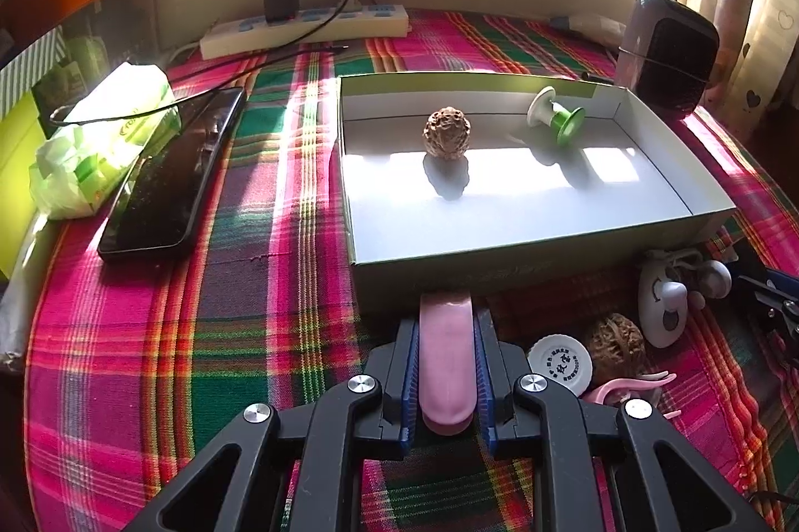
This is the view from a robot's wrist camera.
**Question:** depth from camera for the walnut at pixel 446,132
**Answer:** 0.187 metres

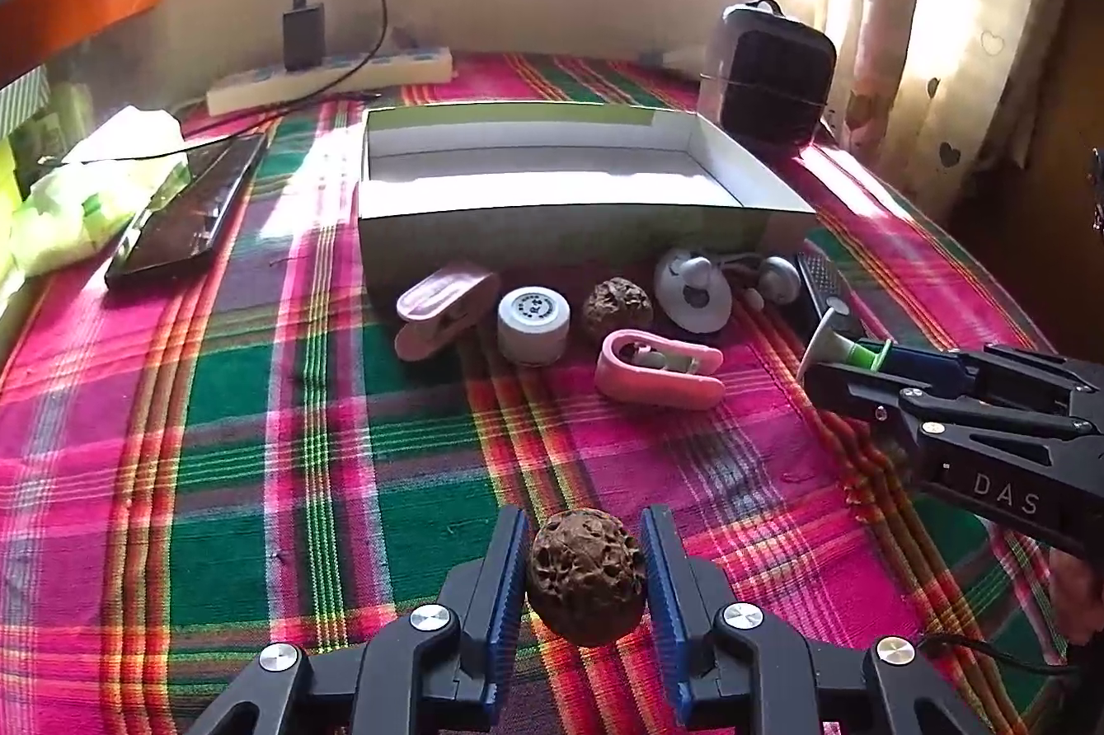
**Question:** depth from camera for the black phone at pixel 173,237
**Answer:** 0.207 metres

